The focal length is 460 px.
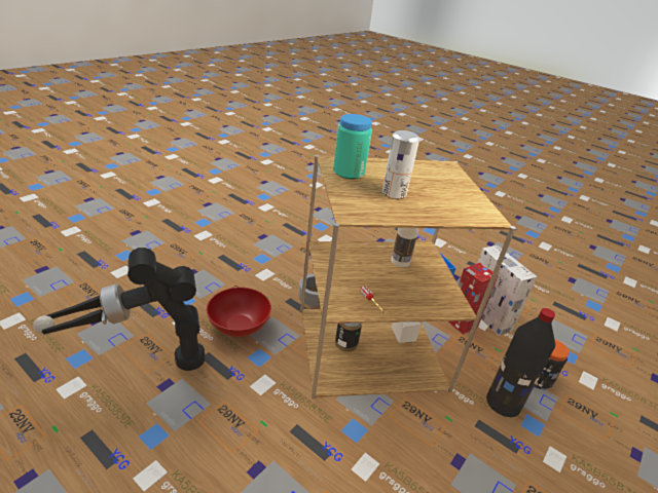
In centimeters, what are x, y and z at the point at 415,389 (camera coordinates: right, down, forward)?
(22.3, 36.8, 118.6)

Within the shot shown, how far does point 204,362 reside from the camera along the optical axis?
118.9cm

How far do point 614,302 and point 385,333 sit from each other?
0.86 metres

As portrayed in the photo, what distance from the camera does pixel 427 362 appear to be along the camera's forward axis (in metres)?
1.27

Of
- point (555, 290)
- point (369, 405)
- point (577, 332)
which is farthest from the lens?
point (555, 290)

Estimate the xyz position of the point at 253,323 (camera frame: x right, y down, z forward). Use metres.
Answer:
(-0.216, 0.219, 1.324)

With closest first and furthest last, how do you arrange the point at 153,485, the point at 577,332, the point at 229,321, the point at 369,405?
1. the point at 153,485
2. the point at 369,405
3. the point at 229,321
4. the point at 577,332

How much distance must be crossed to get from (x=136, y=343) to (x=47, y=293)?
0.35 m

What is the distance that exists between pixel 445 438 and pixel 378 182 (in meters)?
0.62

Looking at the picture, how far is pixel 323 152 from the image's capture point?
95.55 inches

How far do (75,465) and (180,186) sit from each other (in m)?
1.24

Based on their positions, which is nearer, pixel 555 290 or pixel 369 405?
pixel 369 405

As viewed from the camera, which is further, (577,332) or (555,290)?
(555,290)

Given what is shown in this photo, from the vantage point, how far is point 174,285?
3.350ft

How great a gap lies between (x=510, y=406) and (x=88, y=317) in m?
1.00

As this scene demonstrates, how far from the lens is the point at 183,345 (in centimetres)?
113.5

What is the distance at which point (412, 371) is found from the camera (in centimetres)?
123.6

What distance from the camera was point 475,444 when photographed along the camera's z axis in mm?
1079

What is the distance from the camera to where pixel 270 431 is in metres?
1.05

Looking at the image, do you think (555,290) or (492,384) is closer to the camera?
(492,384)

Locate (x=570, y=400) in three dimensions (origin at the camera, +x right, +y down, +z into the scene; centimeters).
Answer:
(63.5, 40.5, 121.8)

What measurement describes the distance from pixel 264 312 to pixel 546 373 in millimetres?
772

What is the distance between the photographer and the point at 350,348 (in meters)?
1.26
